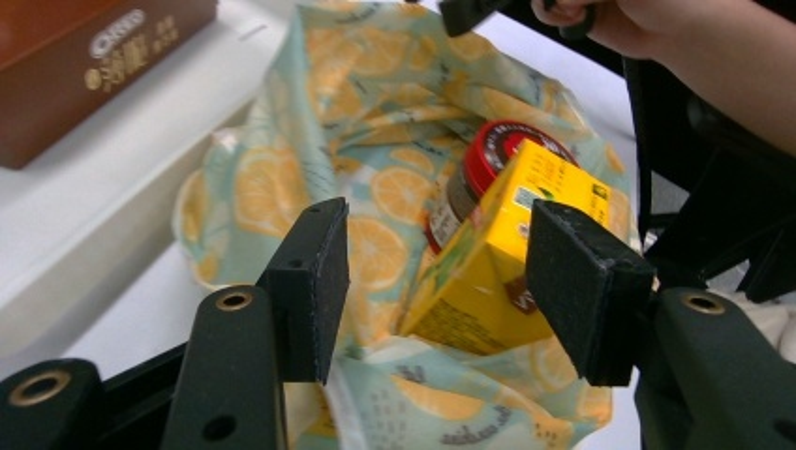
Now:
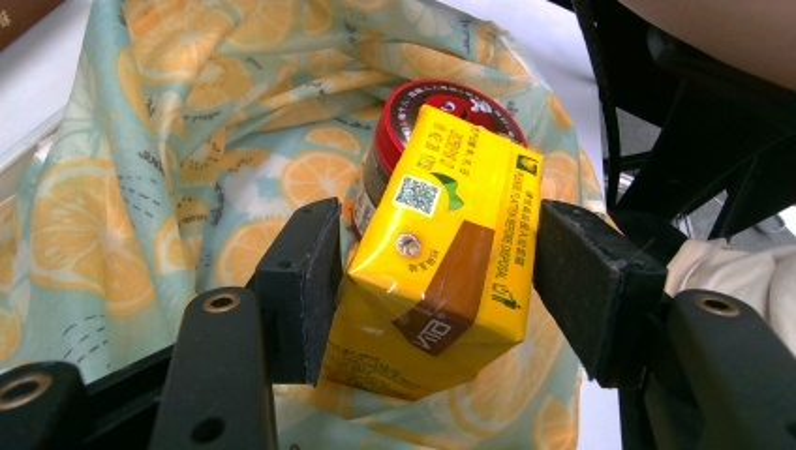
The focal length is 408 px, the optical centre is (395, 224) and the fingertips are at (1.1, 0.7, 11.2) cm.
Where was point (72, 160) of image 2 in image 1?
[258, 147]
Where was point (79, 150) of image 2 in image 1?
[262, 141]
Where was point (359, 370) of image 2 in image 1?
[456, 328]
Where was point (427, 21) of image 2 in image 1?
[512, 75]
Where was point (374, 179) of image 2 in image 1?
[459, 193]
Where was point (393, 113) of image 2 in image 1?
[484, 142]
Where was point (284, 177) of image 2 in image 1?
[373, 184]
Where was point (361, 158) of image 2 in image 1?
[435, 177]
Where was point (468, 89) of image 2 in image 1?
[540, 131]
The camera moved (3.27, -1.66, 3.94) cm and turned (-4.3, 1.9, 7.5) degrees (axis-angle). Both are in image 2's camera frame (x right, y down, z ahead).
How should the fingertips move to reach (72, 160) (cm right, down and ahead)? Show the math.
Match in image 1: (258, 147)
Lens distortion: small
With the camera's turn undone = (258, 147) rotated by (4.3, -1.9, -7.5) degrees = (229, 134)
Disparity in x = 229 - 72 = 157 px
Pixels from centre = 229 - 395 = -166 px
Depth = (focal length * move right - pixels from centre * move ahead) / disparity = (408 * 3.27 - (-166) * 3.94) / 157 = (1334.16 - (-654.04)) / 157 = 1988.2 / 157 = 12.7 cm
Right of the camera = (x - centre x) * depth / focal length = (72 - 395) * 12.7 / 408 = -10.1 cm
Down from the camera = (y - centre y) * depth / focal length = (160 - 224) * 12.7 / 408 = -2.0 cm
Offset = (right, down, depth) - fingertips = (-10.1, -2.0, 12.7) - (1.1, 0.7, 11.2) = (-11.2, -2.7, 1.5) cm
If I closed now, would that point be between the fingertips? no
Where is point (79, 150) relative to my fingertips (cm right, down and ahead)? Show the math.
Match in image 1: (262, 141)
Lens distortion: small
With the camera's turn undone = (262, 141) rotated by (4.3, -1.9, -7.5) degrees = (232, 127)
Disparity in x = 232 - 79 = 153 px
Pixels from centre = 232 - 395 = -163 px
Depth = (focal length * move right - pixels from centre * move ahead) / disparity = (408 * 3.27 - (-163) * 3.94) / 153 = (1334.16 - (-642.22)) / 153 = 1976.38 / 153 = 12.9 cm
Right of the camera = (x - centre x) * depth / focal length = (79 - 395) * 12.9 / 408 = -10.0 cm
Down from the camera = (y - centre y) * depth / focal length = (150 - 224) * 12.9 / 408 = -2.3 cm
Offset = (right, down, depth) - fingertips = (-10.0, -2.3, 12.9) - (1.1, 0.7, 11.2) = (-11.1, -3.0, 1.7) cm
If I closed now, would that point be between the fingertips? no
